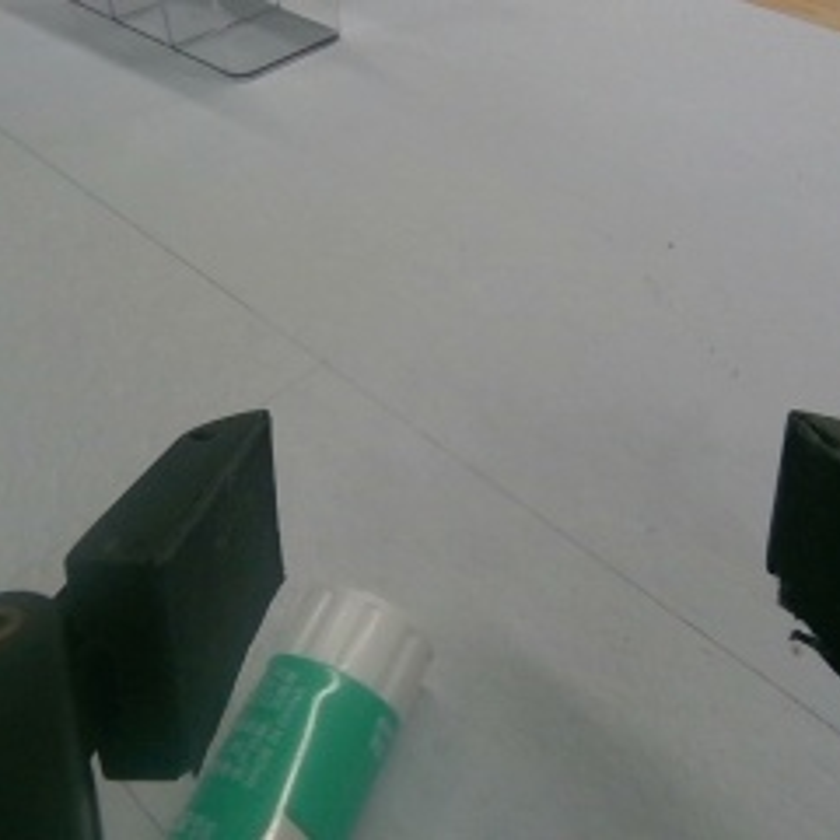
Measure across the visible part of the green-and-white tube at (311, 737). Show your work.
True size ~ 2.4 cm
Endpoints: (246, 703), (379, 773)
Size in pixels = sqrt((379 - 246)**2 + (773 - 703)**2) = 150 px
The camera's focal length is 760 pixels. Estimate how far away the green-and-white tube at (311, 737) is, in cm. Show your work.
Distance from the camera = focal length * true size / size in pixels = 760 * 2.4 / 150 = 12.2 cm
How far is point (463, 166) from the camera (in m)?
0.265
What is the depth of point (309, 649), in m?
0.126
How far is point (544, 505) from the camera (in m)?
0.175
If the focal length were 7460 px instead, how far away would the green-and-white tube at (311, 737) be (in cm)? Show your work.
Distance from the camera = focal length * true size / size in pixels = 7460 * 2.4 / 150 = 119.4 cm
